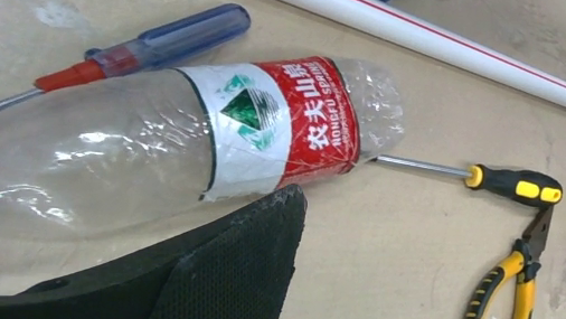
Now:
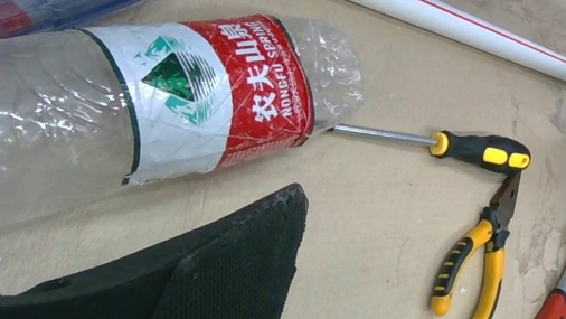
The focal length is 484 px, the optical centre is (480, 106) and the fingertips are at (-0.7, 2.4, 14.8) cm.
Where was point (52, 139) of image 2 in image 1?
[148, 159]
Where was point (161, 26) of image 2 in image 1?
[237, 66]
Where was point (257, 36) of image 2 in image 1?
[314, 75]
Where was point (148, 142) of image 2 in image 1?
[222, 164]
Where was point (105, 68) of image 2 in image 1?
[193, 101]
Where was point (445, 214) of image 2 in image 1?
[478, 244]
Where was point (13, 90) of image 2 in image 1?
[126, 117]
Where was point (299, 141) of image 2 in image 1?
[346, 169]
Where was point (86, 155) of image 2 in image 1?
[172, 173]
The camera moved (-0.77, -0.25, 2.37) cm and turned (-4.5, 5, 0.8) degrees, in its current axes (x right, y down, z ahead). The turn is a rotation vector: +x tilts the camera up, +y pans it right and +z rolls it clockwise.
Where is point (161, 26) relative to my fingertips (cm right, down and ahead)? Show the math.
Same point in image 1: (237, 66)
Lens distortion: small
With the camera's turn undone = (237, 66) rotated by (4.5, -5, -0.8) degrees = (178, 28)
Shift in x = 178 - 161 = 17 px
Pixels from centre = 178 - 480 = -302 px
Depth = (focal length * move right - pixels from centre * move ahead) / shift = (484 * (-0.77) - (-302) * 2.37) / 17 = (-372.68 - (-715.74)) / 17 = 343.06 / 17 = 20.2 cm
Right of the camera ~ -13.5 cm
Down from the camera ~ -3.4 cm
From the fingertips = (right, down, depth) - fingertips = (-13.5, -3.4, 20.2) - (-0.7, 2.4, 14.8) = (-12.8, -5.8, 5.4) cm
Between the fingers? no
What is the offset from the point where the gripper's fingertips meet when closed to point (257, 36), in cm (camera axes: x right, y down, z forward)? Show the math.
Same point in image 1: (314, 75)
Lens distortion: small
With the camera's turn undone = (314, 75) rotated by (4.5, -5, -0.8) degrees = (263, 37)
Shift in x = 263 - 257 = 6 px, too small to triangulate
Depth by eye ~ 22.8 cm
Right of the camera = (x - centre x) * depth / focal length = (257 - 480) * 22.8 / 484 = -10.5 cm
Down from the camera = (y - centre y) * depth / focal length = (36 - 106) * 22.8 / 484 = -3.3 cm
From the fingertips = (right, down, depth) - fingertips = (-10.5, -3.3, 22.8) - (-0.7, 2.4, 14.8) = (-9.8, -5.7, 8.0) cm
Between the fingers? no
